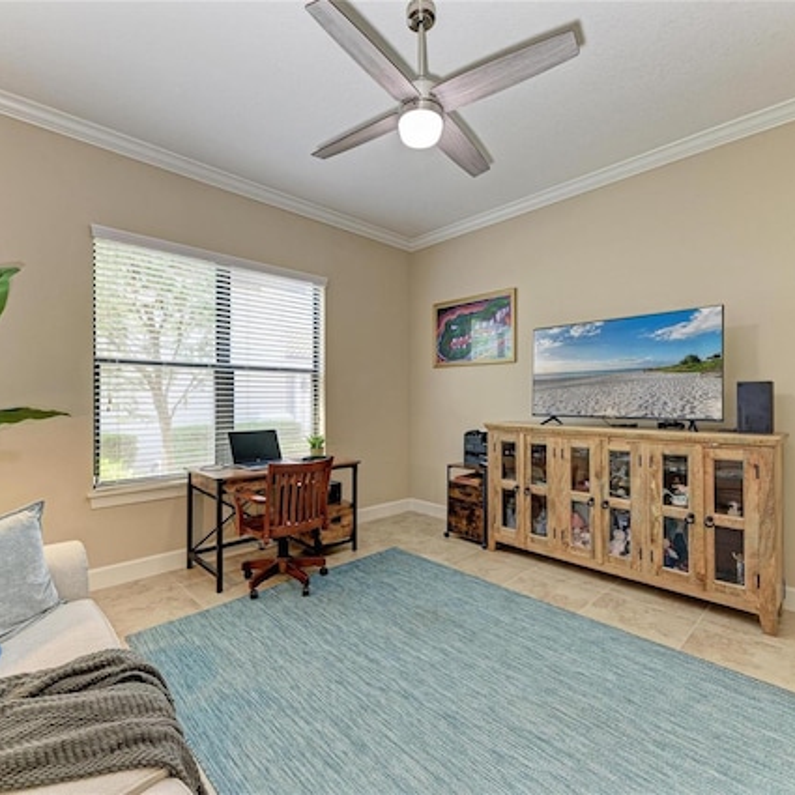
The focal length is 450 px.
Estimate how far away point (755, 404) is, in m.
2.510
